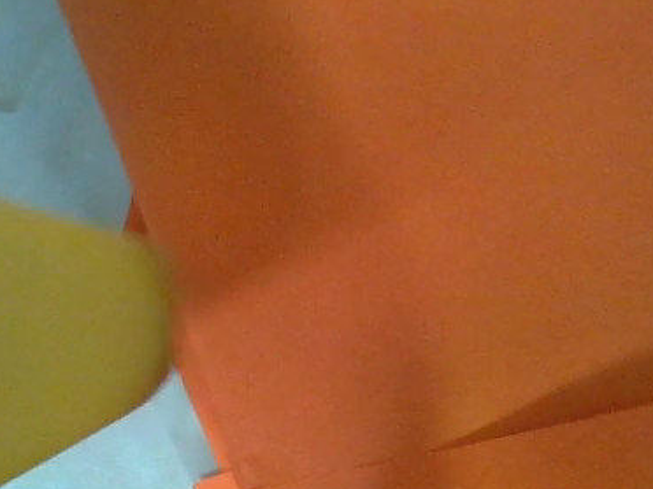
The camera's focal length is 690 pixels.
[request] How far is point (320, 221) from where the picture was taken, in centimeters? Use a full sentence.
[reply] Point (320, 221) has a depth from the camera of 8.6 centimeters.
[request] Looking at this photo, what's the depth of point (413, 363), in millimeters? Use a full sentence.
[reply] The estimated depth of point (413, 363) from the camera is 81 millimeters.
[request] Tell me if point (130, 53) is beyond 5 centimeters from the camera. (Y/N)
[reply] Y
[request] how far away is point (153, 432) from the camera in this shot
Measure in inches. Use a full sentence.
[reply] In this image, the depth of point (153, 432) is roughly 4.4 inches.
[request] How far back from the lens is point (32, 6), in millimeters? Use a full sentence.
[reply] In camera coordinates, point (32, 6) has a depth of 121 millimeters.
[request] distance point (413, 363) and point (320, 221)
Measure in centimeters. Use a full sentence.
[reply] The real-world distance between point (413, 363) and point (320, 221) is approximately 2.1 centimeters.
